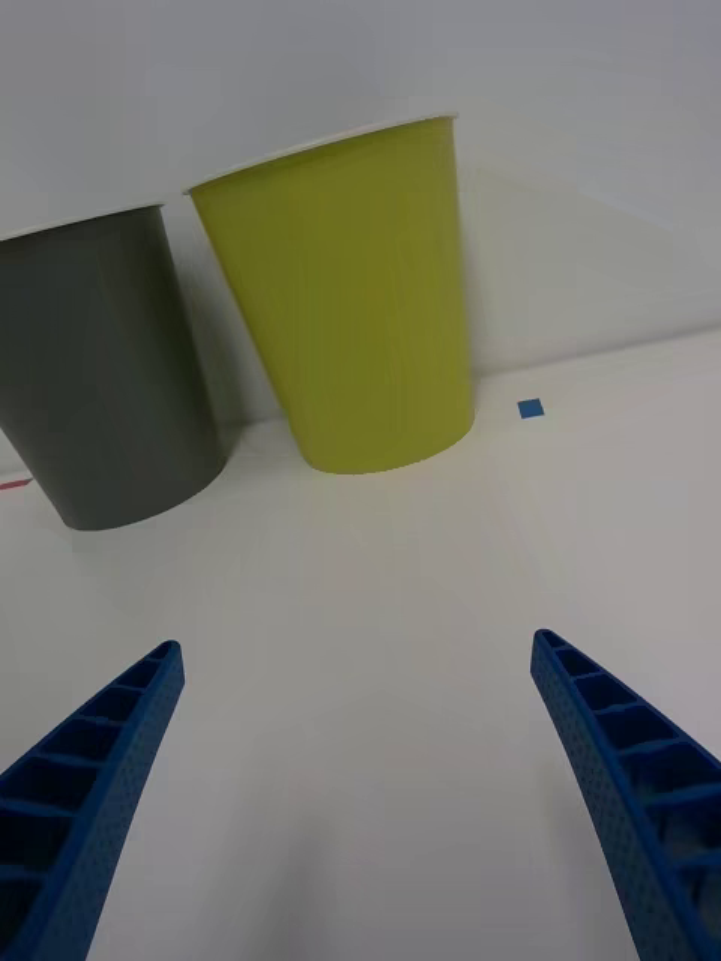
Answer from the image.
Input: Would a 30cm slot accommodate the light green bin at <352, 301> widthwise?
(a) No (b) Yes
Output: (b) Yes
